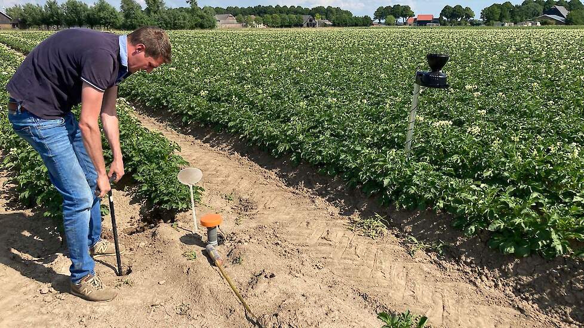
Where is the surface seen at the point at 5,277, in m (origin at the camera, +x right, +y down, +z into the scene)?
(-2.54, 1.00, 3.55)

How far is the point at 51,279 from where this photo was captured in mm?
3576

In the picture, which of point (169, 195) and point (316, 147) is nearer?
point (169, 195)

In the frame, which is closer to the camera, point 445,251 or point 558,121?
point 445,251

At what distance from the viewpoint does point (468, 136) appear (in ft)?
17.2

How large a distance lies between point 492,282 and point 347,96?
532 centimetres

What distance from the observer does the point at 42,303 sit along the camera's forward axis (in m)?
3.29

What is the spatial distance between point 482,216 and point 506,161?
3.40 ft

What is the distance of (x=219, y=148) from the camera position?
7312 millimetres

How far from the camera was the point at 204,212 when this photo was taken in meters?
4.93

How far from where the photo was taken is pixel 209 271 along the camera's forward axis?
372 centimetres

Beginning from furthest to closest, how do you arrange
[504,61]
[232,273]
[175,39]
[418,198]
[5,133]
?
[175,39] > [504,61] > [5,133] > [418,198] > [232,273]

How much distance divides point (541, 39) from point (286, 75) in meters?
22.1

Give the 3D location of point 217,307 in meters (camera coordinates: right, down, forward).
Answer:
(-0.62, 1.20, 3.33)

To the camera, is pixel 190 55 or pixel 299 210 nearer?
pixel 299 210

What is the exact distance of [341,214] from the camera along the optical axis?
488 cm

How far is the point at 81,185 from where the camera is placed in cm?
310

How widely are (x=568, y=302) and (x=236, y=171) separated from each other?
176 inches

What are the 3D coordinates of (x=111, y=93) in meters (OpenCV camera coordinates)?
(-1.47, -0.57, 3.25)

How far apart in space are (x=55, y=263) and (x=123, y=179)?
1930 mm

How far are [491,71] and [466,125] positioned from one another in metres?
6.00

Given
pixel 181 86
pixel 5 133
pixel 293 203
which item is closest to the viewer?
pixel 293 203

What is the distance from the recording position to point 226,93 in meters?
9.04
